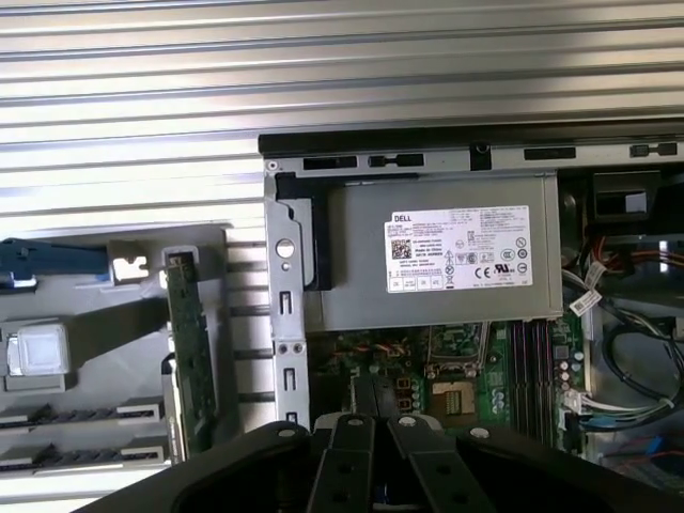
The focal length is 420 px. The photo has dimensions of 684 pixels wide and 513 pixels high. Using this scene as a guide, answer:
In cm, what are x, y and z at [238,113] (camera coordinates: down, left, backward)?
(-13.1, 9.3, -37.5)

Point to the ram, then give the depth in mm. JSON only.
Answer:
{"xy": [187, 354], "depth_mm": 314}

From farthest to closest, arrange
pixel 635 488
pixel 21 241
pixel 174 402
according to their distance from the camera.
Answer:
pixel 174 402 > pixel 21 241 > pixel 635 488

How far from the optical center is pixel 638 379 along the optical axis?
379 mm

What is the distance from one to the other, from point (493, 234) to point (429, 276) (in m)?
0.041

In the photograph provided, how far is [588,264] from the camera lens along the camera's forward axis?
335 millimetres

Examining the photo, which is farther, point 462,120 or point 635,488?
point 462,120

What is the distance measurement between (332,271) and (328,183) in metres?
0.046

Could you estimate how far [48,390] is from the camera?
36.2cm

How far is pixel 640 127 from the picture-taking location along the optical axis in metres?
0.212

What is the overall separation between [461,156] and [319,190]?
0.074m

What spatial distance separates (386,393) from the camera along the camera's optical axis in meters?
0.149

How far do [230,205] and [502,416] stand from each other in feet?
1.000

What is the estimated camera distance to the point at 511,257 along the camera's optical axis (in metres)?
0.224

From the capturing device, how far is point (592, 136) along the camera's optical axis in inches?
8.38

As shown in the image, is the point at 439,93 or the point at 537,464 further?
the point at 439,93

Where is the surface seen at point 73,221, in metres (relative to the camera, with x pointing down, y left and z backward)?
(-0.035, 0.243, -0.377)

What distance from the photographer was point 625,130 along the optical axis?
0.212 m

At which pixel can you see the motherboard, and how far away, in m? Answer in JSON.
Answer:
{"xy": [470, 369], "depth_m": 0.366}
